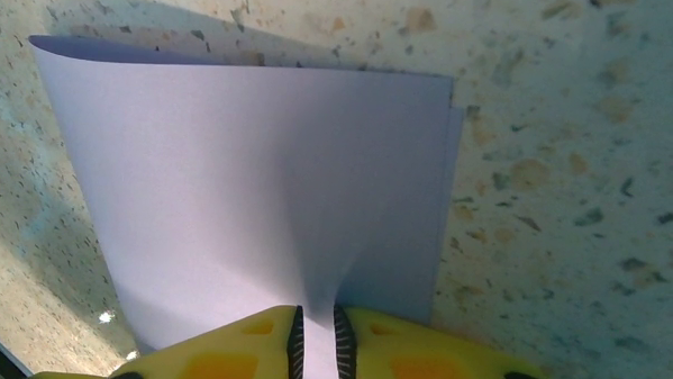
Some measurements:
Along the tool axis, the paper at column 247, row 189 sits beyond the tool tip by 0.7 centimetres.
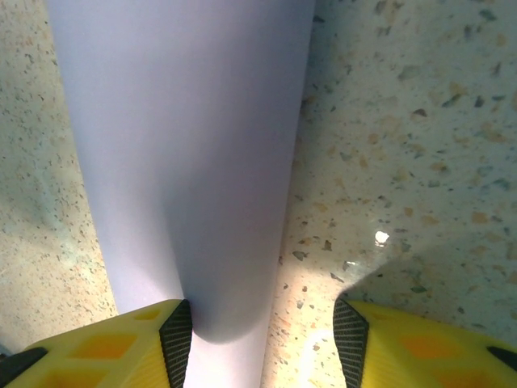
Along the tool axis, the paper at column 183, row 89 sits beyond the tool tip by 0.6 centimetres.
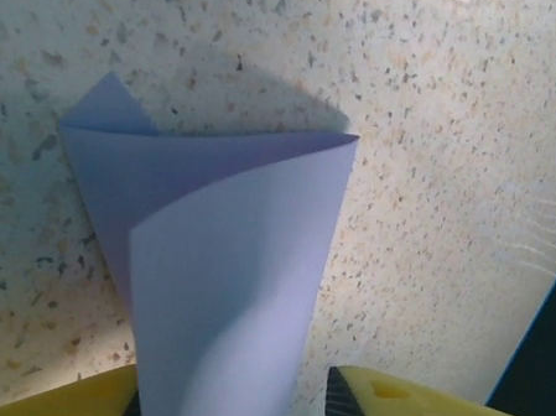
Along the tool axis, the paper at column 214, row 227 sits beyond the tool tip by 1.3 centimetres.
